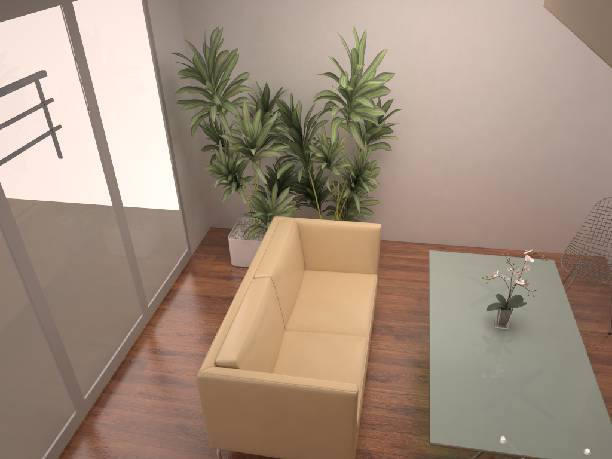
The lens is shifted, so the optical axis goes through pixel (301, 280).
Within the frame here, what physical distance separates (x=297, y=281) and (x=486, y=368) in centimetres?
148

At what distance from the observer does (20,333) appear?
2.90m

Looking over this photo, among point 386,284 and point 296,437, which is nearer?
point 296,437

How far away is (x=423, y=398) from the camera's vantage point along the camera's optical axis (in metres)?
3.67

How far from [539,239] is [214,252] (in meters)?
3.17

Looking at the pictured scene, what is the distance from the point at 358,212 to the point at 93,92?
2443mm

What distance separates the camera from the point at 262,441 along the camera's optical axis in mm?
3032

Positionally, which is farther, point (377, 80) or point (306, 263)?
point (306, 263)

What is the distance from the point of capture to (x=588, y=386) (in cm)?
298

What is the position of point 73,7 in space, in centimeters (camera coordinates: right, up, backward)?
(-134, 161, -310)

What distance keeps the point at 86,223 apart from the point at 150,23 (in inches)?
67.1

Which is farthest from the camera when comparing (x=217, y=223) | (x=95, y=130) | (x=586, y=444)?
(x=217, y=223)

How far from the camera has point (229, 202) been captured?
5491 millimetres

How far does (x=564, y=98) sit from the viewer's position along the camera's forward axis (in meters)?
4.31

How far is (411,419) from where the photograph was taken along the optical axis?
3.53 metres

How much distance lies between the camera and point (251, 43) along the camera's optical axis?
453 cm

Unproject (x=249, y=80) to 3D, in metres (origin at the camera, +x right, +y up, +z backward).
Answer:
(-0.47, 1.79, -4.72)

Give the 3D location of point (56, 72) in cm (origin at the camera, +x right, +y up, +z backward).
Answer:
(-140, 118, -300)

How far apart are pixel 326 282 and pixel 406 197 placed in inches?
59.6

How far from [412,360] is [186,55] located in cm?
328

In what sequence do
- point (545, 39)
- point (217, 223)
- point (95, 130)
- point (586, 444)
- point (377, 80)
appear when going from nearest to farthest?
point (586, 444) < point (95, 130) < point (377, 80) < point (545, 39) < point (217, 223)

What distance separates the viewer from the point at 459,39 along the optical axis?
13.8 feet
